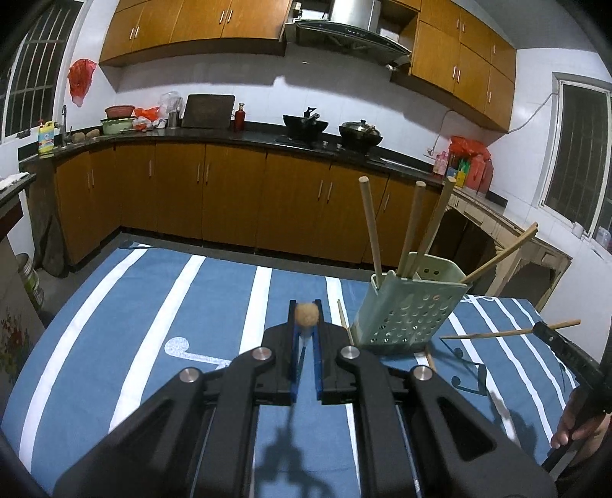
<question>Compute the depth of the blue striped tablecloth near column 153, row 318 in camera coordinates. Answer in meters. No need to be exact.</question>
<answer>0.27 m</answer>
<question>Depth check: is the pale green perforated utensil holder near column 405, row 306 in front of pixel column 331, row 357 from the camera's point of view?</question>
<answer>no</answer>
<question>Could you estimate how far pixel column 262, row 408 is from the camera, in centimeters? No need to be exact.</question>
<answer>21 cm</answer>
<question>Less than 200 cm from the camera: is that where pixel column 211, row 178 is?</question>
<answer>yes</answer>
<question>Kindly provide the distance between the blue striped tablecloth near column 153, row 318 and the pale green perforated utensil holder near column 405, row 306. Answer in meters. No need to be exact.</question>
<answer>0.34 m</answer>
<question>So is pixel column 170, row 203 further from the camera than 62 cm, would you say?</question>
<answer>yes</answer>
